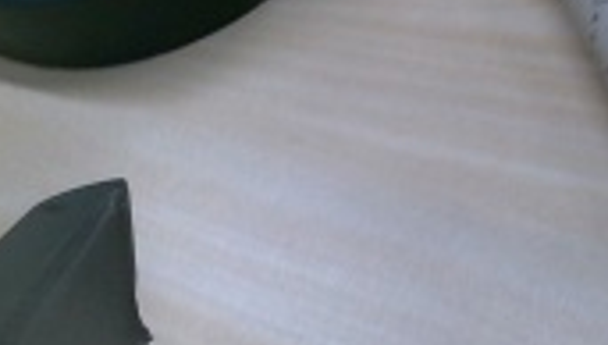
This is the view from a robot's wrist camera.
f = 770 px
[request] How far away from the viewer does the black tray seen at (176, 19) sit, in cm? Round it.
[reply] 20 cm
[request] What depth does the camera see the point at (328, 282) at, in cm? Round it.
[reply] 17 cm
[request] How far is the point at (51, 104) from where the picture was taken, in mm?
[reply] 216 mm
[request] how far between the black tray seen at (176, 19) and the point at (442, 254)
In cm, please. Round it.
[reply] 9 cm
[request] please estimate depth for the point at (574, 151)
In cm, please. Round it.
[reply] 16 cm
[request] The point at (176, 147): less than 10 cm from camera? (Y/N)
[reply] N
